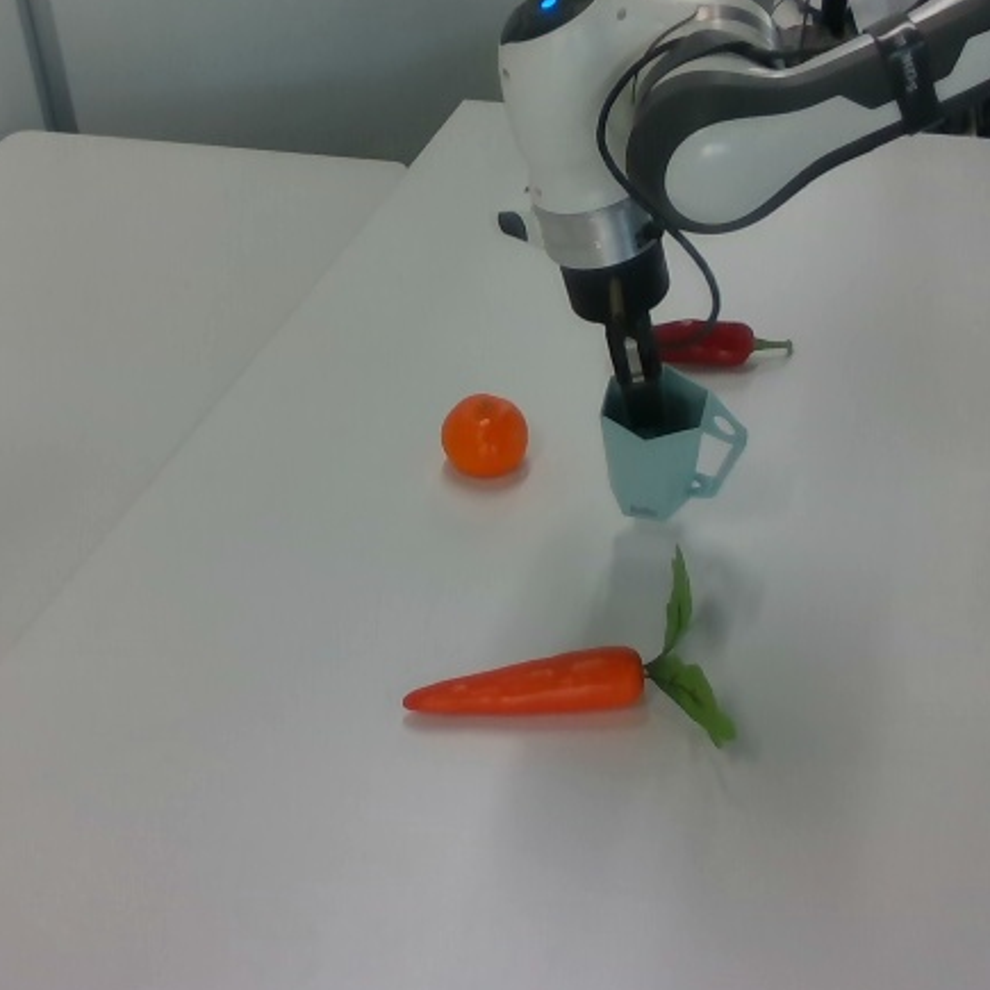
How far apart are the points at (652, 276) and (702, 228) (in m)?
0.131
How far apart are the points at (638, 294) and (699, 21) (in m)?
0.196
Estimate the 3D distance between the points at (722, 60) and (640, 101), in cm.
5.7
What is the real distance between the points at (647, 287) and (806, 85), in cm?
22.1
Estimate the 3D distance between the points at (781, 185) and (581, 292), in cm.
20.3
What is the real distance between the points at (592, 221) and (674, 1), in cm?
14.8
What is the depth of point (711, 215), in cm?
82.5
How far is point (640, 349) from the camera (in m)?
1.004
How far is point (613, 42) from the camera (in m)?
0.868
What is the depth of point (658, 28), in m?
0.868
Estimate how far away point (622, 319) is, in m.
0.993
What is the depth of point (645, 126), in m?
0.817
